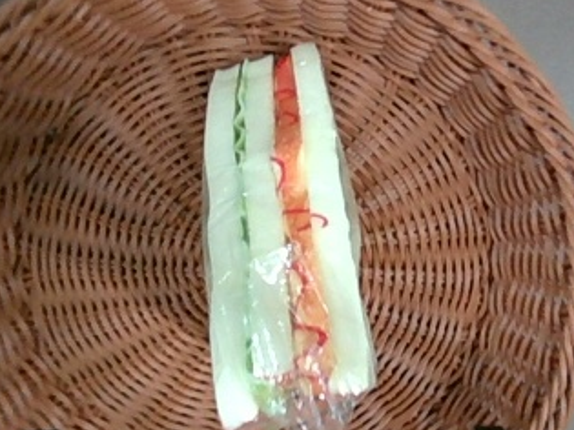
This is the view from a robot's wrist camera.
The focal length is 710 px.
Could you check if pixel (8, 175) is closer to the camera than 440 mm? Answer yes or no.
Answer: Yes
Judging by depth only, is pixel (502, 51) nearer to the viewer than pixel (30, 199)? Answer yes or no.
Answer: Yes
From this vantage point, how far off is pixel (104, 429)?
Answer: 351 mm
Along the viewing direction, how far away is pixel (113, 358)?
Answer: 347 mm
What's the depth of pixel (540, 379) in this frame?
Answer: 300 mm
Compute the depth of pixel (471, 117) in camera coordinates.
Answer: 303 mm
